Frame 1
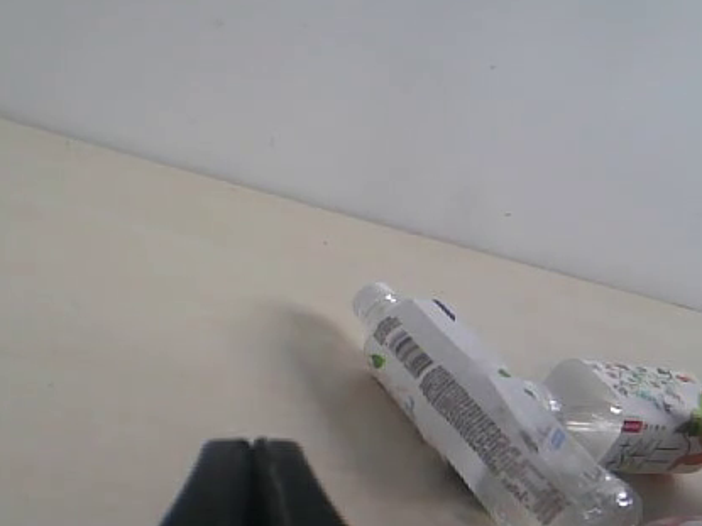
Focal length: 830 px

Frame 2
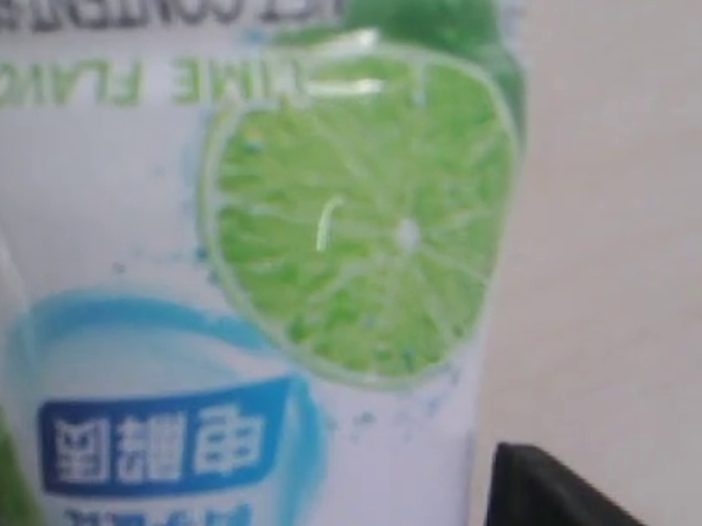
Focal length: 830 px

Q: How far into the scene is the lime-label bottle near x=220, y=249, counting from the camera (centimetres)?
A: 7.0 centimetres
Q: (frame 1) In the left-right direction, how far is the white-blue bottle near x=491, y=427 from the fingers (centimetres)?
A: right by 12.5 centimetres
